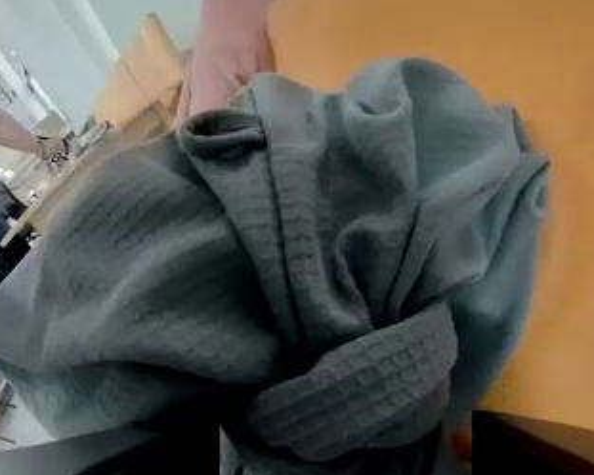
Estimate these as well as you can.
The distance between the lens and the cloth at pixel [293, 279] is 79 mm.
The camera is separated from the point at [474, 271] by 87 mm.
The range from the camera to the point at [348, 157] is 97 mm.
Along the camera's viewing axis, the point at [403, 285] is 84 mm out.
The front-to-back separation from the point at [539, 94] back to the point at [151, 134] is 915 mm.
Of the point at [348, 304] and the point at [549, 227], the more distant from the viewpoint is the point at [549, 227].
